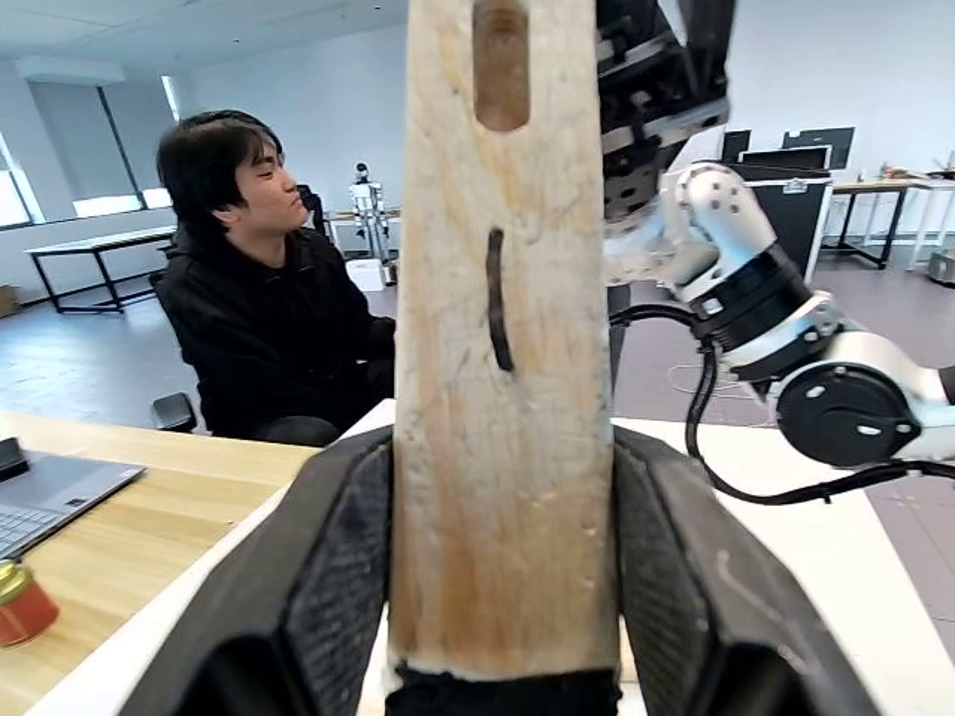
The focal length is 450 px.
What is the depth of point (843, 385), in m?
0.264
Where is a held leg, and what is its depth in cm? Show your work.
Position in the image: (500, 223)
Opposite edges: (396, 358), (608, 358)
Size in the image = 608 - 396 = 212 px
True size ~ 3.9 cm
Distance = focal length * true size / size in the image = 450 * 3.9 / 212 = 8.3 cm
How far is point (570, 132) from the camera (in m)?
0.084
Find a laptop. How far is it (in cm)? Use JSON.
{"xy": [47, 501], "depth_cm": 61.9}
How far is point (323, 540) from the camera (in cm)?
6.0
